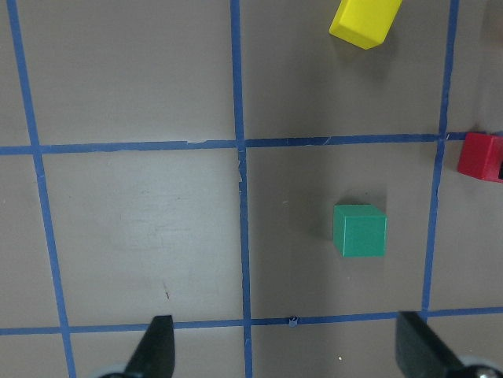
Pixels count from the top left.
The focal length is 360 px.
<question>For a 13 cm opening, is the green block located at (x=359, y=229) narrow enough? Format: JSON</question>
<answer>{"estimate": true}</answer>
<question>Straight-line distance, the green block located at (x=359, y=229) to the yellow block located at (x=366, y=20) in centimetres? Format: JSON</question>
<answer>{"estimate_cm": 21.9}</answer>
